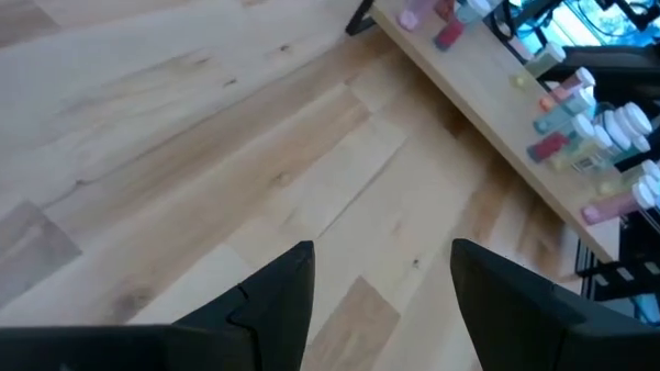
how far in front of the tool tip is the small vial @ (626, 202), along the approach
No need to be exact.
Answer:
About 25 cm along the axis.
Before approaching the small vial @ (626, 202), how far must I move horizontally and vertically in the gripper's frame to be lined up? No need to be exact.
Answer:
Move the gripper 28 cm right and 8 cm down.
